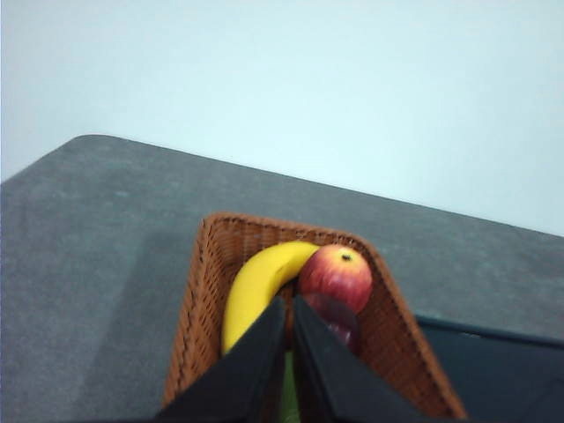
Taken left-right from the claw, the banana is located 11 mm left.
Taken left-right from the claw, the red-orange apple at pixel 336,272 is located 42 mm right.
Taken left-right from the claw, the brown wicker basket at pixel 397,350 is located 90 mm right.
Relative to the camera, the banana sits at a depth of 392 mm.
To be level with the red-orange apple at pixel 336,272, the gripper must still advance 219 mm.
The remaining forward travel before the fingers are even with the brown wicker basket is 169 mm.
